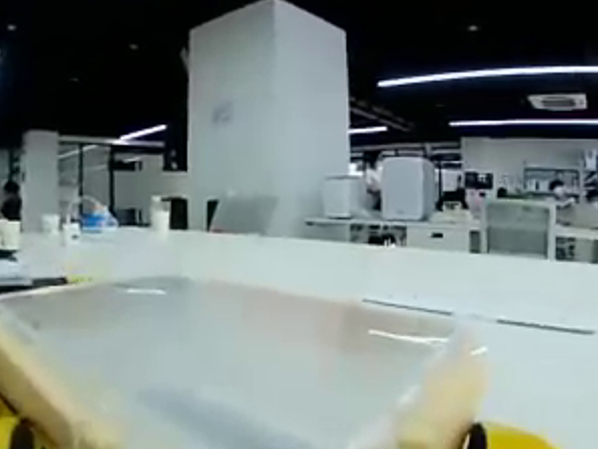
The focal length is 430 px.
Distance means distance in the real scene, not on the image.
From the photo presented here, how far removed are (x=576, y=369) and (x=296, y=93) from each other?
10.619 ft

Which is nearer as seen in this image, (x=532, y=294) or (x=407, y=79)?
(x=532, y=294)

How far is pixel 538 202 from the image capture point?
2.05 metres

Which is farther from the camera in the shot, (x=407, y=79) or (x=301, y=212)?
(x=407, y=79)

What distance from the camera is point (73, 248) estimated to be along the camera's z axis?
0.99 meters

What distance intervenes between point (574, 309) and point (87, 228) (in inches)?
67.04

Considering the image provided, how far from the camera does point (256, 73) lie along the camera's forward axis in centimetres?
323.3

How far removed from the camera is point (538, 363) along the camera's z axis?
301mm

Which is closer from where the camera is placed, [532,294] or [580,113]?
[532,294]

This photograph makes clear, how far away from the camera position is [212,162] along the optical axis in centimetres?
352.0

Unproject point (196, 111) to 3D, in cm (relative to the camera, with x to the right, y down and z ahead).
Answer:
(-90.0, -102.2, 364.7)

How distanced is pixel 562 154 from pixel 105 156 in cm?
643.6

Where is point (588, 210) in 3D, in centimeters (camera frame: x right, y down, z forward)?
(198.4, -11.7, 239.6)

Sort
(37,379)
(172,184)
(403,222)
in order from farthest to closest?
(172,184)
(403,222)
(37,379)

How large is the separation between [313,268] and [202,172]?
2992 mm

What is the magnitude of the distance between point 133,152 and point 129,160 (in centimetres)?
11.9

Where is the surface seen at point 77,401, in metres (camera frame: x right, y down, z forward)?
(-0.051, 0.042, 0.083)

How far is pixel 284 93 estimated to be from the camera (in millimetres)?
3183

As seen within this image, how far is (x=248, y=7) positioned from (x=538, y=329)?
3.55m

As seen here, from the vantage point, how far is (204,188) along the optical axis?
357.9 centimetres

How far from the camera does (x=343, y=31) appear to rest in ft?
12.85

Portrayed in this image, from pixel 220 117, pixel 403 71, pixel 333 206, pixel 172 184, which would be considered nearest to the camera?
pixel 333 206

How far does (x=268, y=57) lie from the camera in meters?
3.15
